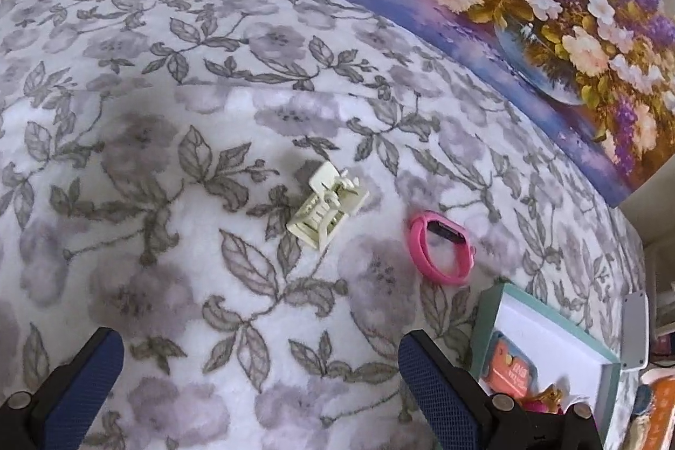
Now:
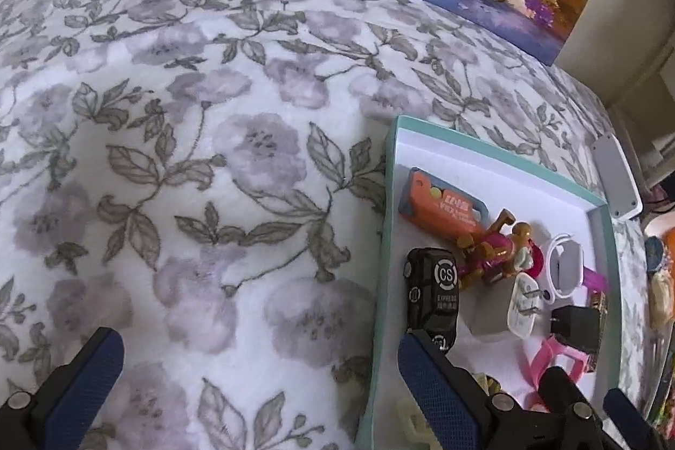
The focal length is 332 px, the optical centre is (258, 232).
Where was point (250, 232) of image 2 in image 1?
[356, 370]
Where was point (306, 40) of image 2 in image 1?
[436, 155]
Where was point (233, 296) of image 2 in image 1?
[329, 427]
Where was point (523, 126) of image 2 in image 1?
[580, 280]
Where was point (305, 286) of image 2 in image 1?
[388, 425]
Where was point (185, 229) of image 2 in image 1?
[297, 356]
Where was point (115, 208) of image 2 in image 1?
[225, 315]
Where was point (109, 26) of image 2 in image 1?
[226, 55]
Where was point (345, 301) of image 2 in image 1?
[413, 439]
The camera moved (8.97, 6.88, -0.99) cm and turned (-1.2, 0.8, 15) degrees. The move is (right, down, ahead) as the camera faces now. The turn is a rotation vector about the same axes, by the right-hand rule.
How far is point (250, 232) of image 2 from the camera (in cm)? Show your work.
Match in image 1: (356, 370)
Lens distortion: too large to triangulate
Depth ≈ 21.5 cm
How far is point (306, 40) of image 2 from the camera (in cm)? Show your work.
Match in image 1: (436, 155)
Lens distortion: too large to triangulate
Depth ≈ 28.5 cm
